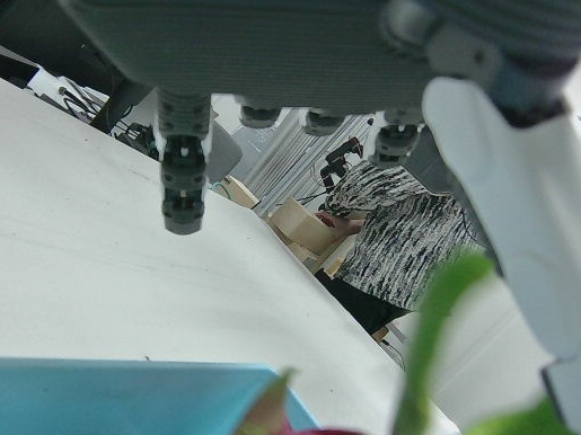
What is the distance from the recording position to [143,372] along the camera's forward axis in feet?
0.751

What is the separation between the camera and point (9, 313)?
14.01 inches

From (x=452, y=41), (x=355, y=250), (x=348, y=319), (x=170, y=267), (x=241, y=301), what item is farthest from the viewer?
(x=355, y=250)

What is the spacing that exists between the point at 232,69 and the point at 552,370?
6.9 centimetres

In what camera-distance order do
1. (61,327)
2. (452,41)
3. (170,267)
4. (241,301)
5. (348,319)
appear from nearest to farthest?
(452,41) → (61,327) → (170,267) → (241,301) → (348,319)

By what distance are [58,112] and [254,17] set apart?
2.797 ft

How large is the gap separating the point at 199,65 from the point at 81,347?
0.355 m

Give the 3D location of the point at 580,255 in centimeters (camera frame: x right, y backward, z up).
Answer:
(3.9, -7.1, -0.5)

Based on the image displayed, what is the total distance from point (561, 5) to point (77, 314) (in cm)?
42.3

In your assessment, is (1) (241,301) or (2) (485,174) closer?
(2) (485,174)

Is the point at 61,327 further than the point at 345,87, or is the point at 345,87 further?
the point at 61,327

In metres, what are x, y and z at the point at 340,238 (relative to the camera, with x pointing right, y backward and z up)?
(0.136, -1.433, -0.058)

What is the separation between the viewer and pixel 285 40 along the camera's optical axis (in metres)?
0.082

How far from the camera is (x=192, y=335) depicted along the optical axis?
0.552m

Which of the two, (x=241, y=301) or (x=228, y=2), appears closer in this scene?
(x=228, y=2)

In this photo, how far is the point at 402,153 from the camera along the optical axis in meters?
0.178

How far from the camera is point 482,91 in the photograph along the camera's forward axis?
0.074m

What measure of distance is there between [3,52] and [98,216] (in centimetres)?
45.9

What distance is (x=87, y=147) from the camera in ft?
2.642

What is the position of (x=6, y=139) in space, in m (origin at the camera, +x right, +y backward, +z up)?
(-0.327, -0.593, 0.090)

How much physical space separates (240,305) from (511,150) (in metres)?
0.699

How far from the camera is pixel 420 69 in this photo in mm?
88

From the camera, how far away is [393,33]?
0.079 m
